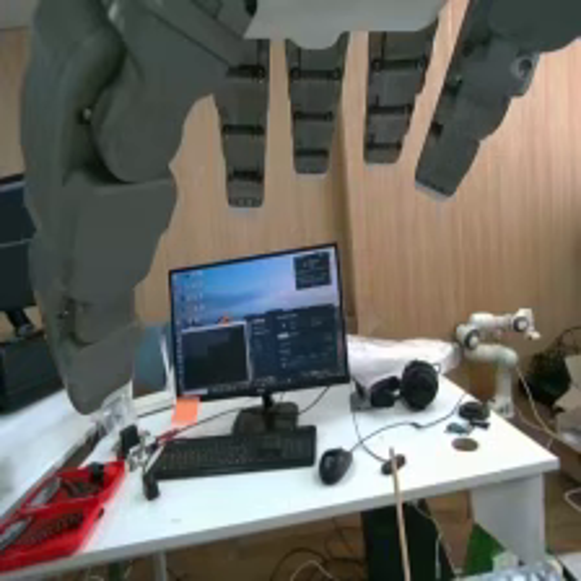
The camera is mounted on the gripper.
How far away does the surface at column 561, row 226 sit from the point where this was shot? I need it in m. 2.813 metres
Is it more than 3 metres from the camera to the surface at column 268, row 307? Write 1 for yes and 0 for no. 0
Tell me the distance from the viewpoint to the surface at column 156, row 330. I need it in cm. 243.8 centimetres
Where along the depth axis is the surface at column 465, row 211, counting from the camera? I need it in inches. 107.8 inches
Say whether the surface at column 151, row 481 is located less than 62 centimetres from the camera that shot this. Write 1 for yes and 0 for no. 0
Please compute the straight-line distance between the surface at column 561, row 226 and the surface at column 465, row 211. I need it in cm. 81.7 centimetres
